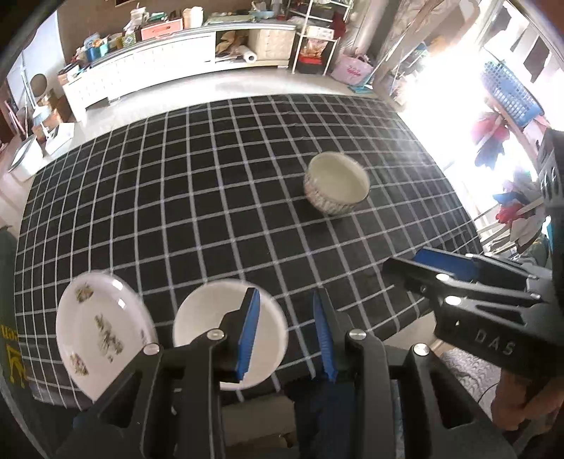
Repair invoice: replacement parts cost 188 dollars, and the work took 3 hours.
(1) How far do you reckon the white bowl at column 211, row 317 is from point column 339, row 296 in inches?
Solution: About 7.1 inches.
(2) Estimate the distance that separates point column 295, row 62 and the table at column 258, row 215. Measure in inches.
Solution: About 64.5 inches.
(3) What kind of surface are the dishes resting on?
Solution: A black tabletop with white grid lines
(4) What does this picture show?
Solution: A black gripper reaches over a dark tabletop with a white grid pattern, which holds an oval dish with a brownish pattern, a plain white round dish and a pale cup-like container, in a cluttered room.
(5) Which is nearest the camera out of the white bowl at column 211, row 317 and the table at column 258, row 215?
Solution: The white bowl.
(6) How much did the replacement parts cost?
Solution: The replacement parts cost 188 dollars.
